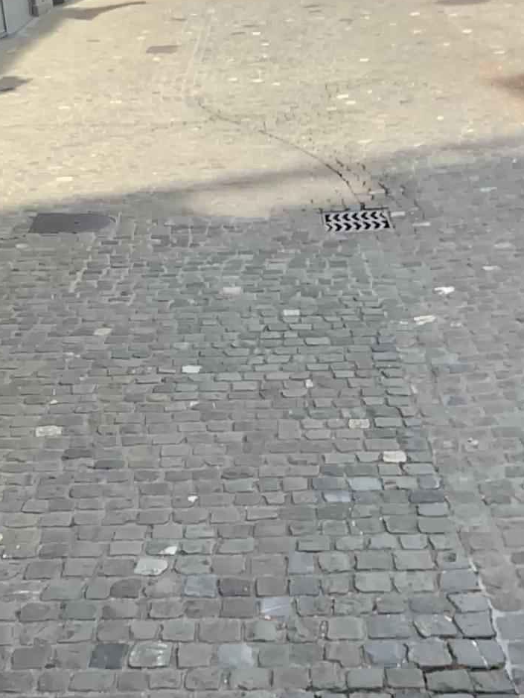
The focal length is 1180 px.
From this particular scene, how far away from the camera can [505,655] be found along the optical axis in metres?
2.68

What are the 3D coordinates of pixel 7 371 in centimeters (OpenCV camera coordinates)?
(-96, 9, 447)

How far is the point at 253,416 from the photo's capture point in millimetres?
4029

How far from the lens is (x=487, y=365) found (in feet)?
14.4

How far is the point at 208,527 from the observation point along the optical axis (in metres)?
3.27

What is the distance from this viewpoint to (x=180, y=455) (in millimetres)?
3741

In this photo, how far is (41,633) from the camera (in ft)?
9.20

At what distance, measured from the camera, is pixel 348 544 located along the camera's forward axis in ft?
10.4

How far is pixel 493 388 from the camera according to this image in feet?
13.7

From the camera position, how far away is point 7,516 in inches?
133
